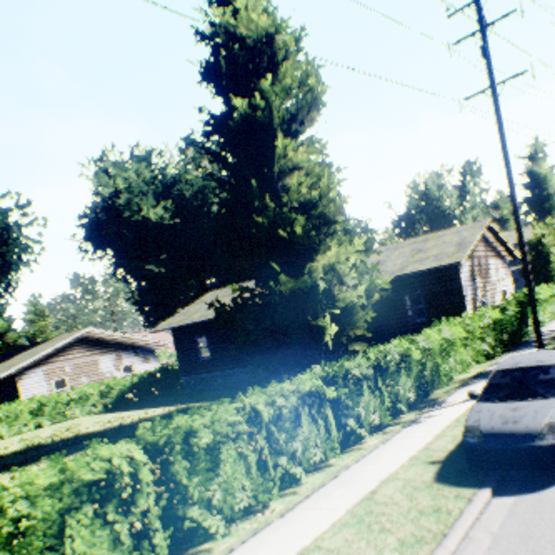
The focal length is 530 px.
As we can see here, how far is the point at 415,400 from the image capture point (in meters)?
15.1

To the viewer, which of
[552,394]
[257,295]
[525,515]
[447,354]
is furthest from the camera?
[257,295]

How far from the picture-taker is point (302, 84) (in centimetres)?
2521

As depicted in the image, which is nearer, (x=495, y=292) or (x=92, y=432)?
(x=92, y=432)

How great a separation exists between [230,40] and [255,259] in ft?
32.8

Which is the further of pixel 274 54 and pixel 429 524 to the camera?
pixel 274 54

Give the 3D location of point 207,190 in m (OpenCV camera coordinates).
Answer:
(-6.37, -8.01, 53.50)

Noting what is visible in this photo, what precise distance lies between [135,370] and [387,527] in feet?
122

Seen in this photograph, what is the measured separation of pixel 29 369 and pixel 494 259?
30.8 m

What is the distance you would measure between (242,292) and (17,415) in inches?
608

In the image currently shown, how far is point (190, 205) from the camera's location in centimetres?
5063

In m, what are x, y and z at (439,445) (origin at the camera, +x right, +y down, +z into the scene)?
(3.43, 3.56, 10.62)

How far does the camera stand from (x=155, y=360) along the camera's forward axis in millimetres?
43292

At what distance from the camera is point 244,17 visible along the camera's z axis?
25118 millimetres

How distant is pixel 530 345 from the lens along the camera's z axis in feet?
75.3

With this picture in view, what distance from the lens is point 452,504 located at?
7.46 m

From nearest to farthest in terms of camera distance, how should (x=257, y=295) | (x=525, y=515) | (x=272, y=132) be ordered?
(x=525, y=515), (x=272, y=132), (x=257, y=295)

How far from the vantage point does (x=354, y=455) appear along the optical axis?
11697 mm

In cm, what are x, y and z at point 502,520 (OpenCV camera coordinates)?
(313, 338, 678)

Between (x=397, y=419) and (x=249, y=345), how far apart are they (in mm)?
12372

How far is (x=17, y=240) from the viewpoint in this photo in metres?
42.4

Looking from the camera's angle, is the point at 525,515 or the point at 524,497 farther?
the point at 524,497

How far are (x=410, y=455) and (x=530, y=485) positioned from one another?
2971mm
